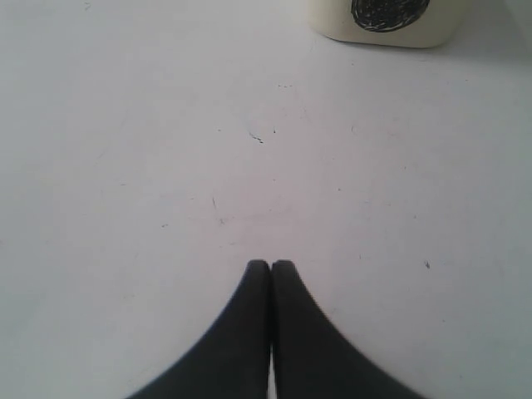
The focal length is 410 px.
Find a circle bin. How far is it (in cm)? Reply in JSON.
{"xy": [386, 20], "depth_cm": 37.8}
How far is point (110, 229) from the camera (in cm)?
25.1
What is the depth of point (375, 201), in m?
0.279
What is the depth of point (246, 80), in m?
0.360
